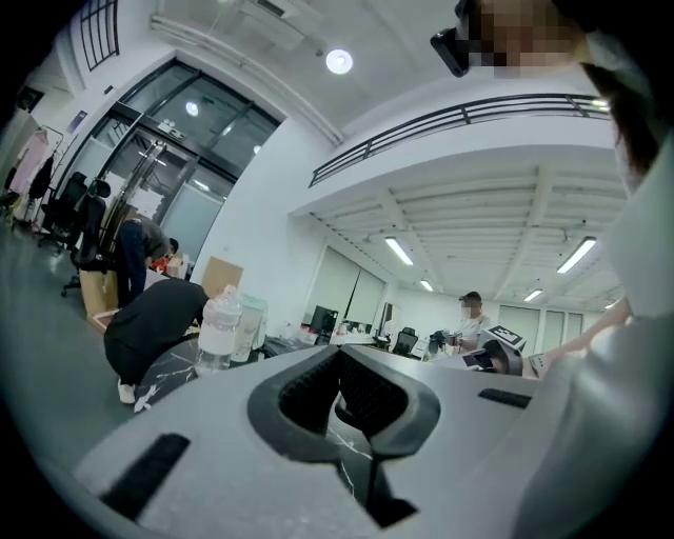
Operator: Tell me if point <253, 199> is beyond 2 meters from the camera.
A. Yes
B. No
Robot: A
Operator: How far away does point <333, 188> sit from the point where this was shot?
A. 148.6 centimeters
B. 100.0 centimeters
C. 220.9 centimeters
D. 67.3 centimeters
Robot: C
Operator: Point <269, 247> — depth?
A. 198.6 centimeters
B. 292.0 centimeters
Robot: B
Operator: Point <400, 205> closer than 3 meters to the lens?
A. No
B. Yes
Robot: B
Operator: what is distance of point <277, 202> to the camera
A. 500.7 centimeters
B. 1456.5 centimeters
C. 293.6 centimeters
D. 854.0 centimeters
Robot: C
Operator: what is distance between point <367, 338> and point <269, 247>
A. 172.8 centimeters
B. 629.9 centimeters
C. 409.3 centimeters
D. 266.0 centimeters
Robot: C
